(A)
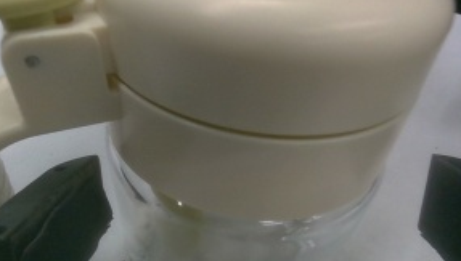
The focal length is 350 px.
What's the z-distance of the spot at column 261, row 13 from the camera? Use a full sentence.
The spot at column 261, row 13 lies at roughly 5.5 cm from the camera.
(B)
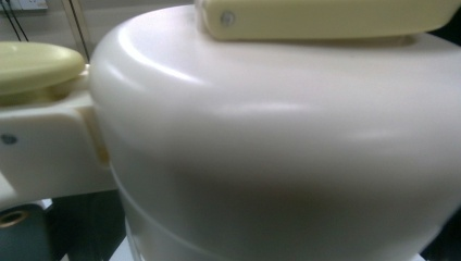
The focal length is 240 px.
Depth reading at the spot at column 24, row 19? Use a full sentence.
The distance between the lens and the spot at column 24, row 19 is 95.7 cm.
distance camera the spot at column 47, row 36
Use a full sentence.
The spot at column 47, row 36 sits 102.9 cm from the camera.
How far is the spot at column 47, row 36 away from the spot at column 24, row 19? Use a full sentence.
A straight line from the spot at column 47, row 36 to the spot at column 24, row 19 would be 9.0 cm long.
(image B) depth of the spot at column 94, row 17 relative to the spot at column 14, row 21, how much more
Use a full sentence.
The camera's distance to the spot at column 94, row 17 is greater than its distance to the spot at column 14, row 21 by 18.4 cm.
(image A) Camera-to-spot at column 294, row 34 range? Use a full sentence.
The distance between the lens and the spot at column 294, row 34 is 5.5 cm.
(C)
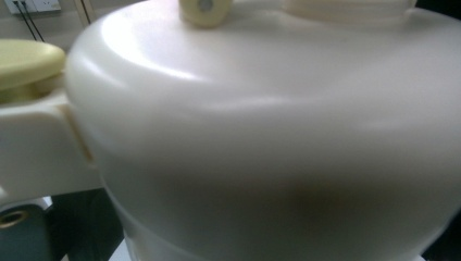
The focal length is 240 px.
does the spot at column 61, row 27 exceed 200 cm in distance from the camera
No.
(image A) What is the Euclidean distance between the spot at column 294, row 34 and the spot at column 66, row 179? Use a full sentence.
The spot at column 294, row 34 and the spot at column 66, row 179 sit about 5.6 cm from each other.
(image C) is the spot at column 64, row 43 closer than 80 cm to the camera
No.
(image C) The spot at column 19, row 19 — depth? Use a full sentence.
The camera sees the spot at column 19, row 19 at a depth of 94.1 cm.
